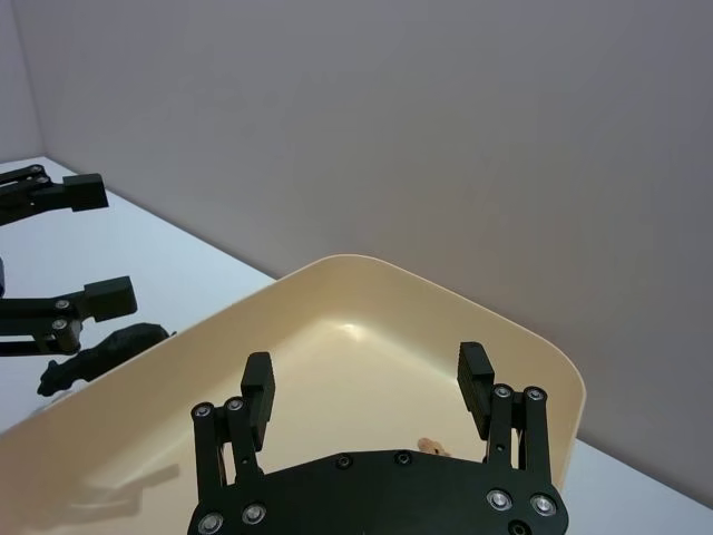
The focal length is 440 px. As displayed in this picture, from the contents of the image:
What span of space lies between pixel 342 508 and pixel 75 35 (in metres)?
0.682

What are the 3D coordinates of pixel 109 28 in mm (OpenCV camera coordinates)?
(-290, -282, 512)

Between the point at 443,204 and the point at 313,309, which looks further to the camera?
the point at 313,309

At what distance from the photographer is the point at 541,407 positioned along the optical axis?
14.7cm

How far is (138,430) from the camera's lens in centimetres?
29.7

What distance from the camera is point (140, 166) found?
0.610 meters

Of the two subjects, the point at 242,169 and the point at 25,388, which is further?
the point at 242,169

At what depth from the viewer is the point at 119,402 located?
0.278m

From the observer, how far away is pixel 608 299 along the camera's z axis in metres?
0.313

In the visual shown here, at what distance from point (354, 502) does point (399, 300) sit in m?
0.318

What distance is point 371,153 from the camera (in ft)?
1.246

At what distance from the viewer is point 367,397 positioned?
1.240 ft

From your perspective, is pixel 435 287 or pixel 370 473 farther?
pixel 435 287

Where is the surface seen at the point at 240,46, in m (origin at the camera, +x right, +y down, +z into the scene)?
(-0.110, -0.210, 0.414)

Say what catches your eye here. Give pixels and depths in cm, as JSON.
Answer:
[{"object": "black toy animal", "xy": [107, 351], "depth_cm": 33.4}]

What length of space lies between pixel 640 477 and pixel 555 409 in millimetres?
82

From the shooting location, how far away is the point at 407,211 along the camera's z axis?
0.385m

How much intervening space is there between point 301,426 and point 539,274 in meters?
0.221
